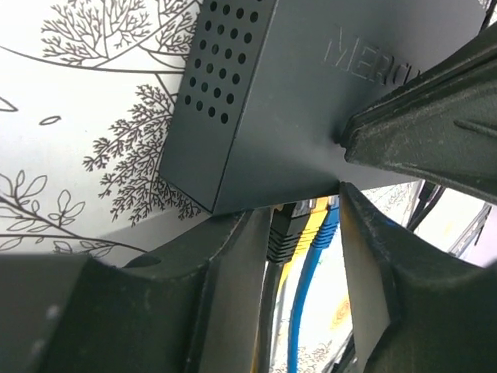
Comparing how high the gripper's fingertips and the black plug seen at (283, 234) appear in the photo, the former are higher.
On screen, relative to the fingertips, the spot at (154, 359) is lower.
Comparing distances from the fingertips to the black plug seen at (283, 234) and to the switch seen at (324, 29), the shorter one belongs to the black plug.
